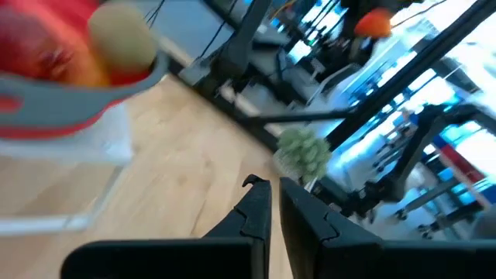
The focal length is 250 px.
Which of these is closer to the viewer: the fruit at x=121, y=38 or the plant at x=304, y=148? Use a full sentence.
Checking the fruit at x=121, y=38 against the plant at x=304, y=148, the one with less depth is the fruit.
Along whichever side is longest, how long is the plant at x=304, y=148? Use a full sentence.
The span of the plant at x=304, y=148 along its longest direction is 0.143 m.
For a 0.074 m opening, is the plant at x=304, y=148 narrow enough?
nope
